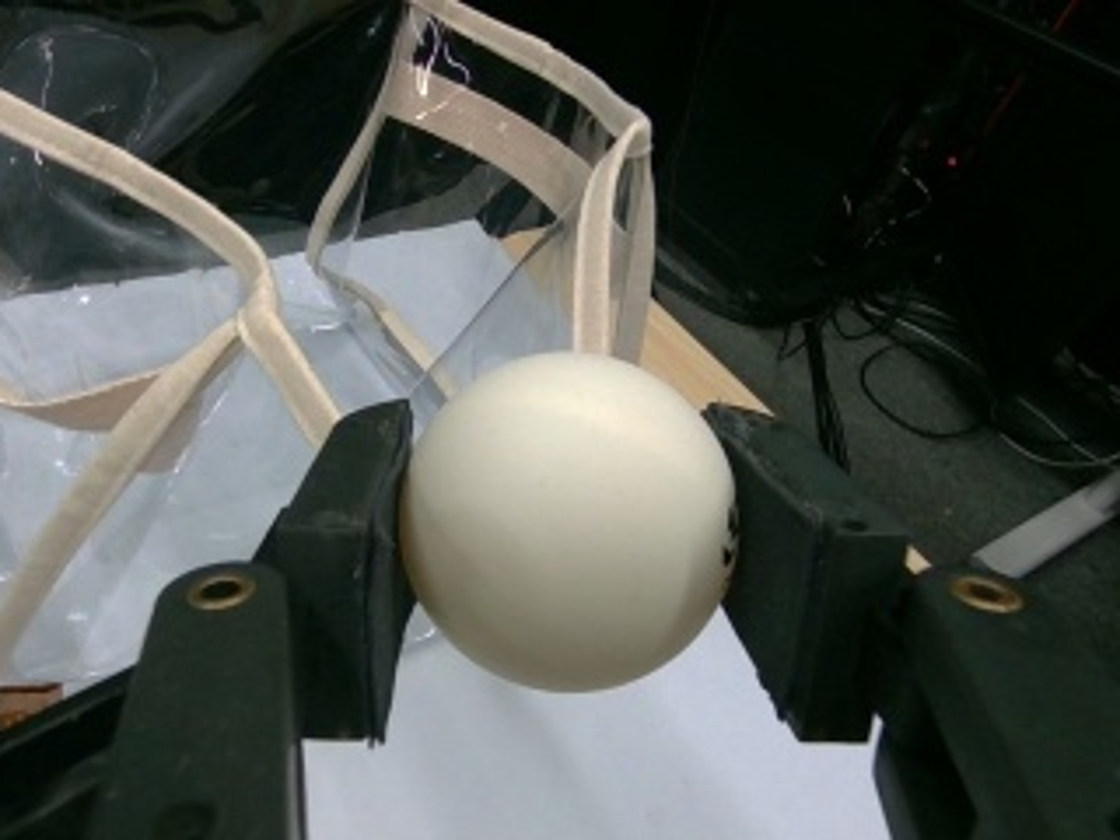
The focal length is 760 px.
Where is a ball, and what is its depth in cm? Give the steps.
Location: (568, 519)
Endpoints: (407, 521), (729, 521)
Size in pixels = 729 - 407 = 322 px
Physical size: about 3.6 cm
Distance from the camera = focal length * physical size / size in pixels = 760 * 3.6 / 322 = 8.5 cm
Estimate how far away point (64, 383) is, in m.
0.378
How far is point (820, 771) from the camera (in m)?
0.309
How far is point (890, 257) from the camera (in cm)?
173.1
